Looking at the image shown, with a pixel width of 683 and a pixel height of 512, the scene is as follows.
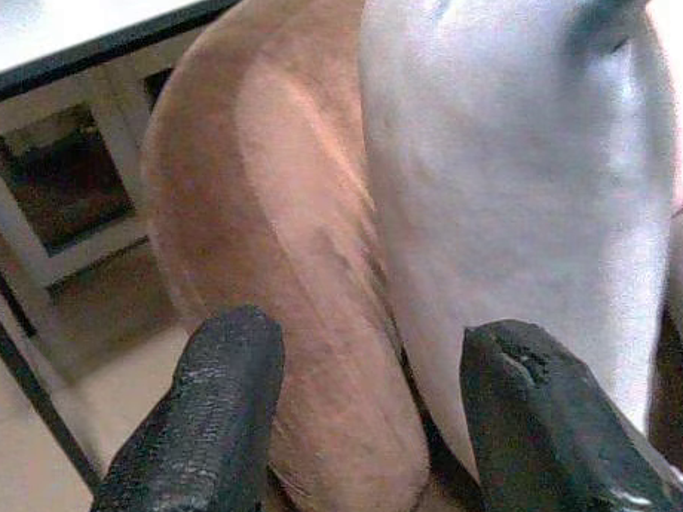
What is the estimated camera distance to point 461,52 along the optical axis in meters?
0.288

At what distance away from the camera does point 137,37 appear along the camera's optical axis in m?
0.652

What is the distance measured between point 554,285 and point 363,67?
0.167 m

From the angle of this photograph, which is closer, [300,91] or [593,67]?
[593,67]

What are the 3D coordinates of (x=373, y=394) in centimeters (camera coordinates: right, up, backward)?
(2.3, -9.9, -43.1)

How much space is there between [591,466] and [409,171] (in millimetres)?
281

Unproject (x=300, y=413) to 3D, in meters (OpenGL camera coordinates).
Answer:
(-0.027, -0.105, -0.401)

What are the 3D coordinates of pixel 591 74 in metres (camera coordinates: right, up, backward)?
(0.103, 0.075, -0.260)

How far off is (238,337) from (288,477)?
369mm

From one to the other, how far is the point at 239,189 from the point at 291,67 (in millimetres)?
176

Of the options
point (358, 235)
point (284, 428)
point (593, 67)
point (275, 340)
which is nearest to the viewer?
point (275, 340)

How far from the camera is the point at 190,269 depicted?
43.3 centimetres

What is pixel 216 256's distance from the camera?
1.414 ft

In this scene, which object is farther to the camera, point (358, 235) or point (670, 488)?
point (358, 235)

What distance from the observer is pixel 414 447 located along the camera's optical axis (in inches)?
18.61

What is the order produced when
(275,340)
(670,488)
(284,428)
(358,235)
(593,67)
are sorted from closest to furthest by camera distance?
(670,488) → (275,340) → (593,67) → (284,428) → (358,235)

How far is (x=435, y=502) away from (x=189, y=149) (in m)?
0.367

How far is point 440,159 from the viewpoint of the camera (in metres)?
0.314

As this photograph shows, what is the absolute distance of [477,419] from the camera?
0.288 feet

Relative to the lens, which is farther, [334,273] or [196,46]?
[196,46]

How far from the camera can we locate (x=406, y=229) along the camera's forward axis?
1.174 ft

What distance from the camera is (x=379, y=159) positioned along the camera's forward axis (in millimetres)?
356

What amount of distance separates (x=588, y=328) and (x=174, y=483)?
0.295 m
